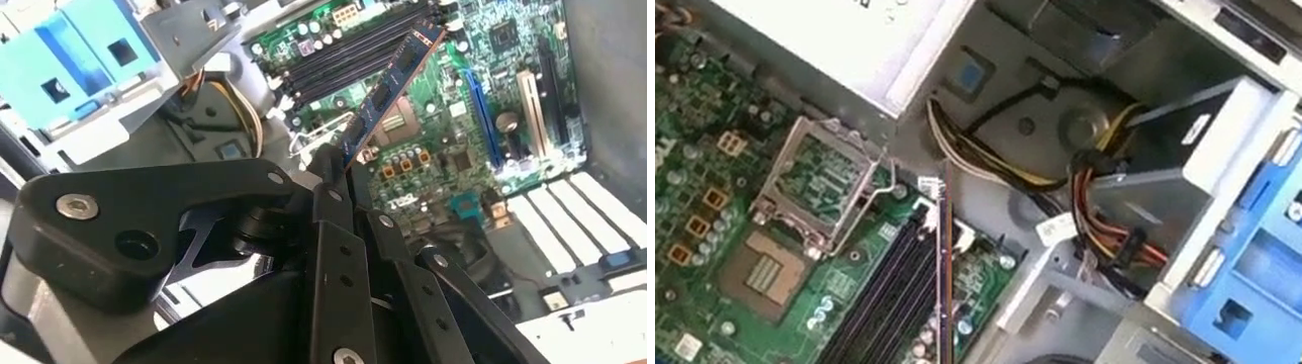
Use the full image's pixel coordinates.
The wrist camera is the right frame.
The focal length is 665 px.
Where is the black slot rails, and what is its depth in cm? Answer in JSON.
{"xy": [862, 334], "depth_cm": 36.7}
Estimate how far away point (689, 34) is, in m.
0.367
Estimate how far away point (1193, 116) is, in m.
0.248
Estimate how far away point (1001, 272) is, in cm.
37.2
